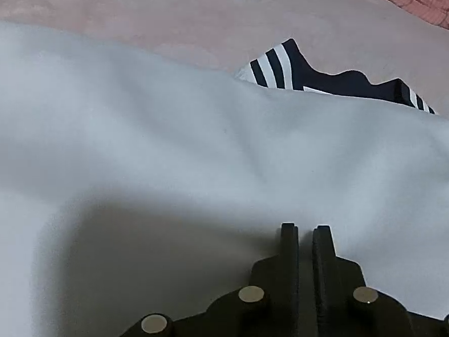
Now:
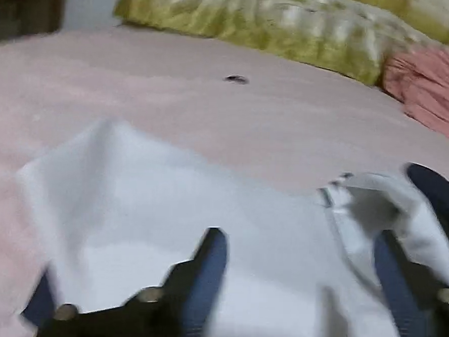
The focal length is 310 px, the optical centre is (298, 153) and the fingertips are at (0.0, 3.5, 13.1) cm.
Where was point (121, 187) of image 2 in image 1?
out of view
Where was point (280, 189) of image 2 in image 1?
[203, 67]
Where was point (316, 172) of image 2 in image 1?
[257, 45]
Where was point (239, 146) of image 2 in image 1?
[160, 25]
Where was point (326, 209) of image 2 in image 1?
[260, 87]
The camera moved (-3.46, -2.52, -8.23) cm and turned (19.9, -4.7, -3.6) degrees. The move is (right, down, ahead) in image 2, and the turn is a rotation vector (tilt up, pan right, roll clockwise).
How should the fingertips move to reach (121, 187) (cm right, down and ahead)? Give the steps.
In image 1: out of view, so can't triangulate
Depth: about 16.8 cm
Right of the camera: about -10.9 cm
Down from the camera: about 2.1 cm
From the fingertips = (right, down, depth) - fingertips = (-10.9, 2.1, 16.8) - (0.0, 3.5, 13.1) = (-10.9, -1.4, 3.7) cm
Between the fingers? no
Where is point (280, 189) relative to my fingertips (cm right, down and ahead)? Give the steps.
In image 1: (203, 67)
Lens distortion: too large to triangulate
Depth: about 32.1 cm
Right of the camera = (x - centre x) * depth / focal length = (280 - 298) * 32.1 / 310 = -1.9 cm
Down from the camera = (y - centre y) * depth / focal length = (189 - 153) * 32.1 / 310 = 3.7 cm
From the fingertips = (right, down, depth) - fingertips = (-1.9, 3.7, 32.1) - (0.0, 3.5, 13.1) = (-1.9, 0.2, 19.0) cm
Between the fingers? no
